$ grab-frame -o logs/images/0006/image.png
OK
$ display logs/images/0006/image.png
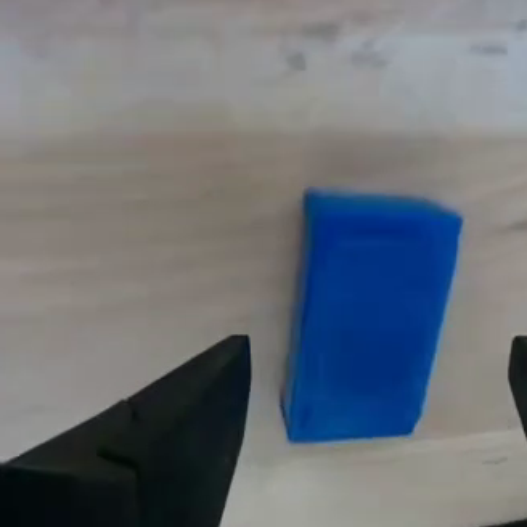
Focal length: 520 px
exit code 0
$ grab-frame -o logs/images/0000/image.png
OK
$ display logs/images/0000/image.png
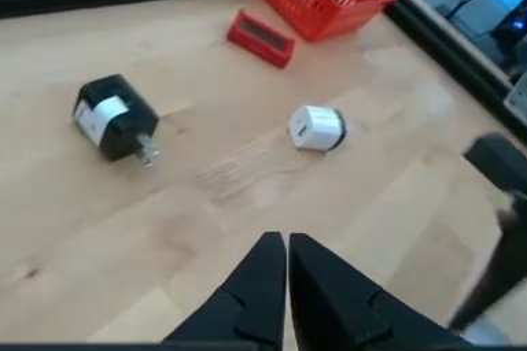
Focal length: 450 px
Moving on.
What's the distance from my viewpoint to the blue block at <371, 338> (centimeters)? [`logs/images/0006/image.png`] about 12.6 centimetres
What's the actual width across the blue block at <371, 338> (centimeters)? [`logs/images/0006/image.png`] about 3.7 centimetres
